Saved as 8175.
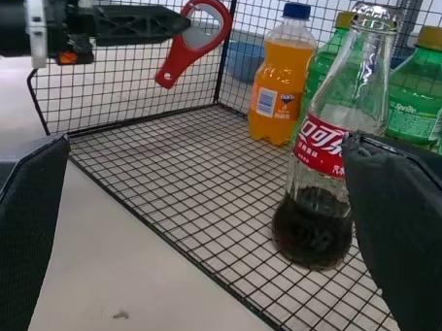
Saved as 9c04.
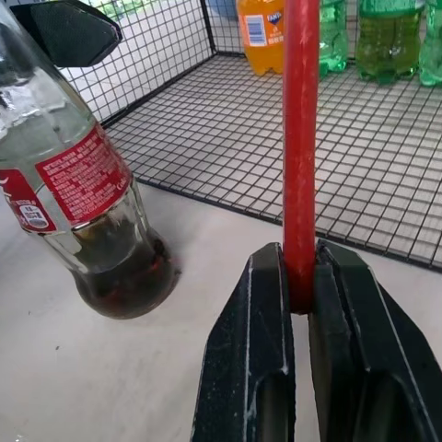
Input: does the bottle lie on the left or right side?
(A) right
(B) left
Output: B
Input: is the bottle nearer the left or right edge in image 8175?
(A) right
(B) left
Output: A
